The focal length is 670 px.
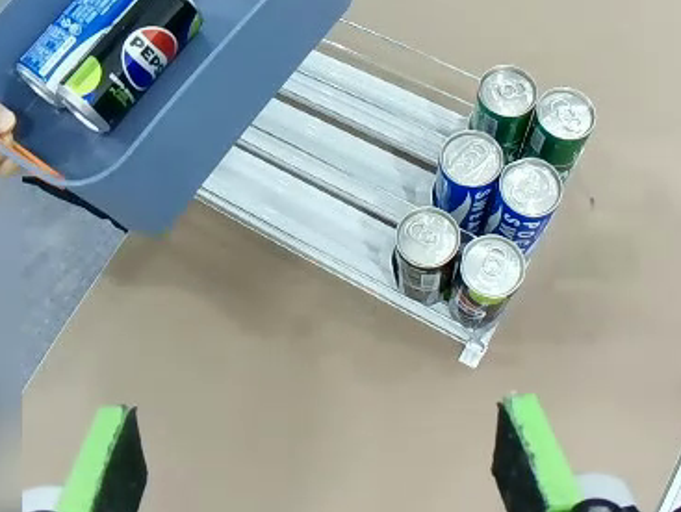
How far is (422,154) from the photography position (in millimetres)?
677

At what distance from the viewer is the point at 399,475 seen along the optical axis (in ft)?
1.912

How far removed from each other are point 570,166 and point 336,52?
1.004 feet

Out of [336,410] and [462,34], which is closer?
[336,410]

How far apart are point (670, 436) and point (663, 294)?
0.143 meters

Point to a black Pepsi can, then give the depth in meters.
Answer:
(143, 58), 0.484 meters

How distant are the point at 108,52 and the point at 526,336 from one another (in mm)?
446

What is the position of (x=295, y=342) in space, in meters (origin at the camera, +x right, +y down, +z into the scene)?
(-0.042, 0.082, 0.630)

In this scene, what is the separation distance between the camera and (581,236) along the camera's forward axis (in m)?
0.644

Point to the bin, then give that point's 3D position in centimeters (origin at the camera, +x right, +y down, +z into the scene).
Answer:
(260, 17), at (-5.4, -16.3, 43.5)

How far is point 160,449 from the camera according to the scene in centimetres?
60.4

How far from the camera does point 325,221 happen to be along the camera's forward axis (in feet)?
2.171

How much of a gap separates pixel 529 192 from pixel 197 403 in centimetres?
35.8

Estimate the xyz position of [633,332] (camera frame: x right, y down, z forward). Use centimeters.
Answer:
(28.6, 7.8, 60.8)

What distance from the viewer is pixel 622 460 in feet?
1.869

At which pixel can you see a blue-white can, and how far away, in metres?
(88, 32), 0.479 metres

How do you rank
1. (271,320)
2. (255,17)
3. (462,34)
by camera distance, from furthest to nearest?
(462,34) → (271,320) → (255,17)

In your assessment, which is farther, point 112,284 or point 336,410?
point 112,284

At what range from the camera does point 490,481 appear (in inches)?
22.65

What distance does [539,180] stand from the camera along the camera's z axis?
514 mm
